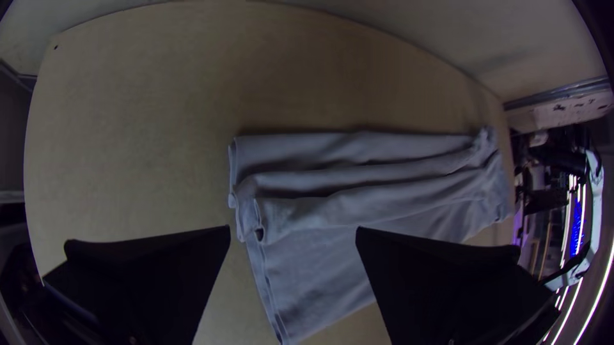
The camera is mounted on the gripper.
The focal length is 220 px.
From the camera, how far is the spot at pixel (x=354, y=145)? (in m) 0.237 meters
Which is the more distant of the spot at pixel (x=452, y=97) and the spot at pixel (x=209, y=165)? the spot at pixel (x=452, y=97)
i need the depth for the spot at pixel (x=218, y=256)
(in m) 0.093 meters
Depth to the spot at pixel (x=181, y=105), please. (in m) 0.178 meters
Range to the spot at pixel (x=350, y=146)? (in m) 0.235 meters
